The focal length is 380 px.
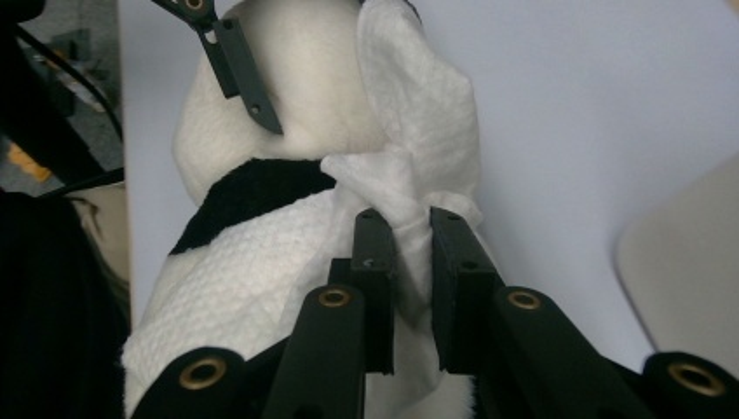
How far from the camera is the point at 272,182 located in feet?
0.51

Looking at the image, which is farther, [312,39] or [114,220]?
[114,220]

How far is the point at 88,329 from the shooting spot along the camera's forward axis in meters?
0.31

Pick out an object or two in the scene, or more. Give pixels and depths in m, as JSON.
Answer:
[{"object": "white paper towel", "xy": [419, 123], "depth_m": 0.119}]

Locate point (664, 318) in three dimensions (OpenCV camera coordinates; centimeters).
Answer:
(15.9, 5.9, 20.2)

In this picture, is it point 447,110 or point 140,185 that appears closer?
point 447,110

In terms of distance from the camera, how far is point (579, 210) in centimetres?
25.4

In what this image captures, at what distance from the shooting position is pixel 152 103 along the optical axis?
0.980 ft

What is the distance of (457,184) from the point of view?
0.13 meters

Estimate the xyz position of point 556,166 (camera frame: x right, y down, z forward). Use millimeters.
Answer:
(133, -30, 268)

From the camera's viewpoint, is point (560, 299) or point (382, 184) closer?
point (382, 184)

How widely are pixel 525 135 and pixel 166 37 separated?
30.9 cm

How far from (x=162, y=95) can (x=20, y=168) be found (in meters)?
1.11

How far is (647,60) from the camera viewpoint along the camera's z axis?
30.1 cm

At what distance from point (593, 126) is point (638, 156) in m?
0.04

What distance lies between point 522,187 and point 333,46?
15.9 cm

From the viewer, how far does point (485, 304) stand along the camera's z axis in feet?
0.24

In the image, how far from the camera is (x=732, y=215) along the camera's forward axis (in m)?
0.15
